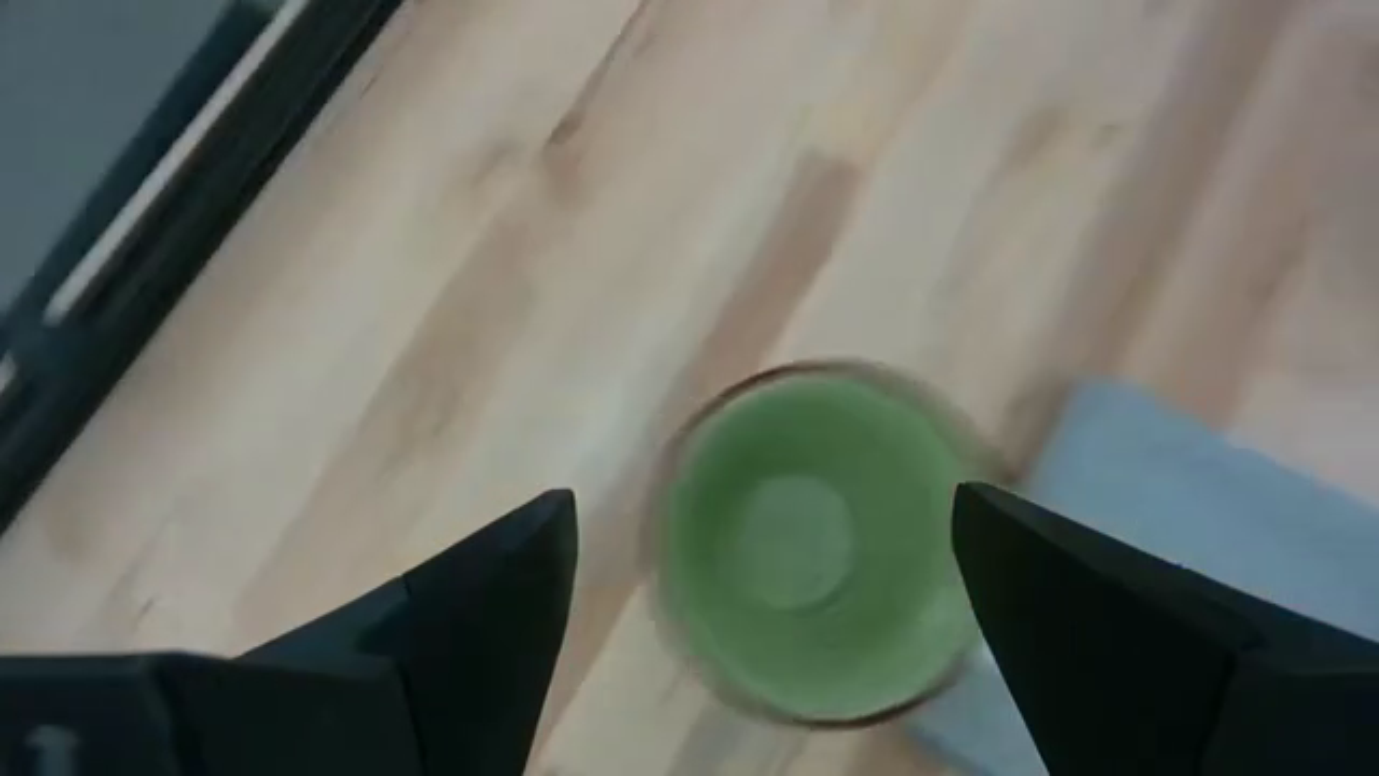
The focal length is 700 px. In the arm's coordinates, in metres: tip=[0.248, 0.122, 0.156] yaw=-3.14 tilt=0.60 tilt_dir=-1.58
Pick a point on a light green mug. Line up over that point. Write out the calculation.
Light green mug: at (804, 537)
Where the gripper would land: (738, 536)
Error right in the picture ≈ 0.016 m
Error up in the picture ≈ 0.000 m
Picture right, in the arm's axes = (cos(yaw), sin(yaw)) = (cos(-3.14), sin(-3.14)) = (-1.000, -0.002)
Picture up, in the arm's axes = (-sin(yaw), cos(yaw)) = (0.002, -1.000)
Move = error right × picture right + error up × picture up = 0.016 × (-1.000, -0.002) + 0.000 × (0.002, -1.000) = (-0.016, 0.000) m
Target = tip + move = (0.248, 0.122) + (-0.016, 0.000) = (0.232, 0.122) m
Distance to move = √((-0.016)² + 0.000²) = 0.016 m
Already lined up (within 0.02 m)? 0.016 < 0.02, so yes
